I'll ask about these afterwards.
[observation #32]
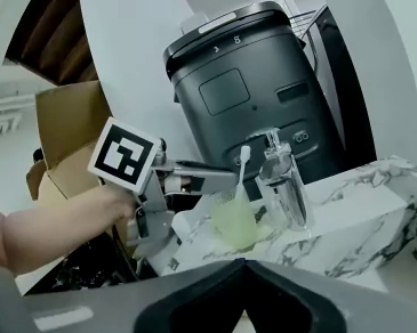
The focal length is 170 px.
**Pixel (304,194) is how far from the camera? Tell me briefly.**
Roughly 23.5 centimetres from the viewpoint.

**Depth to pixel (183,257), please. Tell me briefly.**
Depth: 27.4 centimetres.

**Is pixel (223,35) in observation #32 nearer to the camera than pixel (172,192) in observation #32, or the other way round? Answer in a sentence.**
It's pixel (172,192) in observation #32.

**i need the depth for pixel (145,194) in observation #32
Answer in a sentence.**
Its depth is about 19.3 centimetres.

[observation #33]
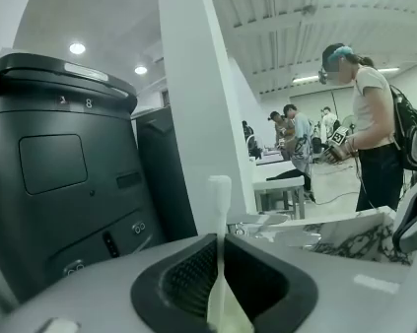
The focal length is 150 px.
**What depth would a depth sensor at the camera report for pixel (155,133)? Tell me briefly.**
74.6 centimetres from the camera.

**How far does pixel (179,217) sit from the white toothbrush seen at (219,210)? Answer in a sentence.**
I'd say 68.9 centimetres.

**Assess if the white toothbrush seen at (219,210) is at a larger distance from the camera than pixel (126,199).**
No

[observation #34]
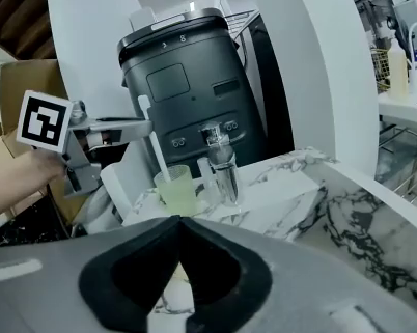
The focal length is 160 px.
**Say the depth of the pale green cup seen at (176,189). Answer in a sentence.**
The depth is 30.5 centimetres.

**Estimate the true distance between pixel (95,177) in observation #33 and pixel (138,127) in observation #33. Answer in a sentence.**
That's roughly 49.7 centimetres.

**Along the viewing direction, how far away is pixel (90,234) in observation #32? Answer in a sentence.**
I'd say 20.7 centimetres.

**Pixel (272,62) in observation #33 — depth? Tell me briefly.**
Maybe 283.2 centimetres.

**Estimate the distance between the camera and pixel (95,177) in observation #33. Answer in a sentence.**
The camera is 34.3 centimetres from pixel (95,177) in observation #33.

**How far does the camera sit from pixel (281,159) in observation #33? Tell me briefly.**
About 222.5 centimetres from the camera.

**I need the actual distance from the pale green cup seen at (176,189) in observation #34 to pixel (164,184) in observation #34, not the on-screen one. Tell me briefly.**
Straight line: 2.7 centimetres.

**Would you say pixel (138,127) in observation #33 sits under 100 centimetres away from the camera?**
Yes

